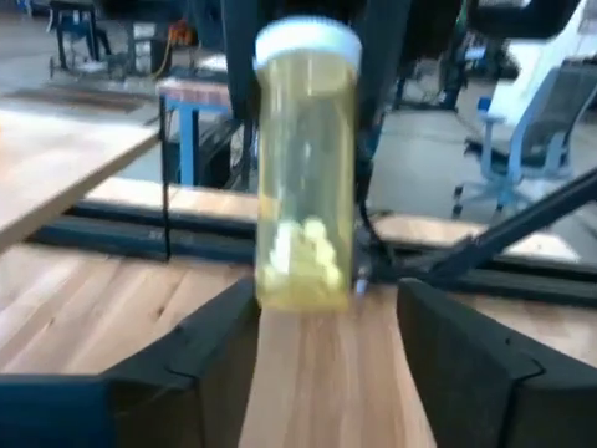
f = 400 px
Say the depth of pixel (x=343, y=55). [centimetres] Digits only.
10.2
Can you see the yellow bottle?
yes
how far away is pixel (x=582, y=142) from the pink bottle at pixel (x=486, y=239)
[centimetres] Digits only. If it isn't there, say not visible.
not visible
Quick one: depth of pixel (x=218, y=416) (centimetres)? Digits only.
6.7
